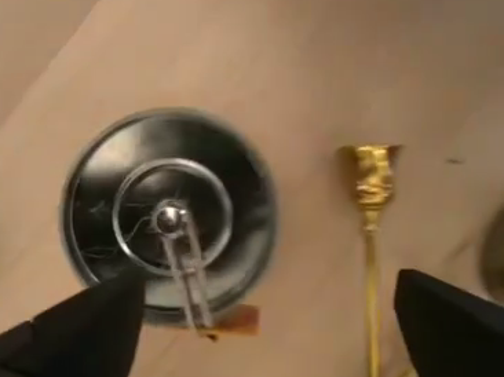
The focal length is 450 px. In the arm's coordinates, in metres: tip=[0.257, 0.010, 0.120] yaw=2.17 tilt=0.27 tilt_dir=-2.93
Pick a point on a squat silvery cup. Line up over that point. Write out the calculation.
Squat silvery cup: at (171, 219)
Going straight down, the gripper lands at: (242, 249)
Gap right in the picture ≈ -0.025 m
Gap up in the picture ≈ 0.012 m
Picture right, in the arm's axes = (cos(yaw), sin(yaw)) = (cos(2.17), sin(2.17)) = (-0.564, 0.826)
Picture up, in the arm's axes = (-sin(yaw), cos(yaw)) = (-0.826, -0.564)
Move = gap right * picture right + gap up * picture up = -0.025 * (-0.564, 0.826) + 0.012 * (-0.826, -0.564) = (0.004, -0.027) m
Goal = tip + move = (0.257, 0.010) + (0.004, -0.027) = (0.261, -0.017) m
Distance to move = sqrt(0.004^2 + (-0.027)^2) = 0.027 m
Lined up to begin with (within 0.02 m)? 0.027 >= 0.02, so no
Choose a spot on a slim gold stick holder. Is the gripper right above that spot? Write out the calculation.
Slim gold stick holder: at (369, 274)
Going straight down, the gripper lands at: (242, 249)
Gap right in the picture ≈ 0.081 m
Gap up in the picture ≈ -0.031 m
Picture right, in the arm's axes = (cos(yaw), sin(yaw)) = (cos(2.17), sin(2.17)) = (-0.564, 0.826)
Picture up, in the arm's axes = (-sin(yaw), cos(yaw)) = (-0.826, -0.564)
Move = gap right * picture right + gap up * picture up = 0.081 * (-0.564, 0.826) + (-0.031) * (-0.826, -0.564) = (-0.020, 0.084) m
Goal = tip + move = (0.257, 0.010) + (-0.020, 0.084) = (0.237, 0.094) m
Distance to move = sqrt((-0.020)^2 + 0.084^2) = 0.086 m
Lined up (within 0.02 m)? 0.086 >= 0.02, so no
